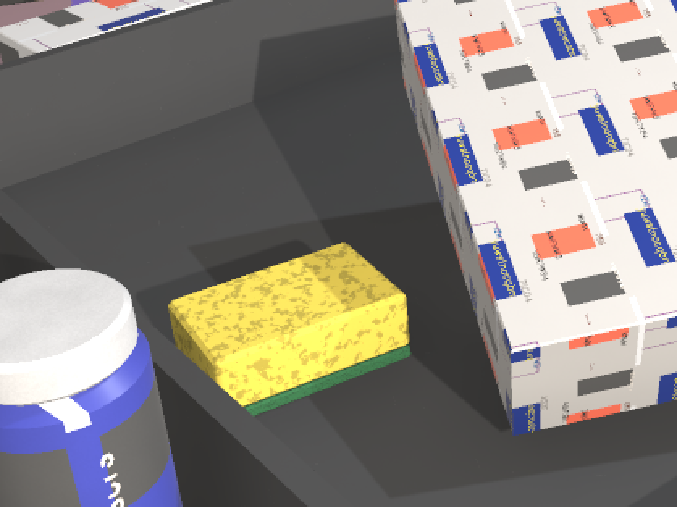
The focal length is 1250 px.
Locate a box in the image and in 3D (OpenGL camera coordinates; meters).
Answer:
[656, 180], at (0.125, 0.029, -0.491)

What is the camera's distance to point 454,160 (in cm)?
51.1

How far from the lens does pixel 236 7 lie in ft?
2.639

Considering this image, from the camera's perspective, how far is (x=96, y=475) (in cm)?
37.9

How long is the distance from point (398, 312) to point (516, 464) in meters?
0.090

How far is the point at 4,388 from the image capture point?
0.362 metres

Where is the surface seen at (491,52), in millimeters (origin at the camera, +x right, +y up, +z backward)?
(68, 89, -547)

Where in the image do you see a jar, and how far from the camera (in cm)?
(70,441), 37.0 cm

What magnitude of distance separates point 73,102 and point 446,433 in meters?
0.366

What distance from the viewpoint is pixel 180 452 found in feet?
1.514

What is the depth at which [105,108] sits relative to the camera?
2.552ft

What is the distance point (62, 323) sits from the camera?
0.376 m

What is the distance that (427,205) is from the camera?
0.683m

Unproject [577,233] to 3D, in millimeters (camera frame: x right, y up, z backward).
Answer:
(92, 8, -480)
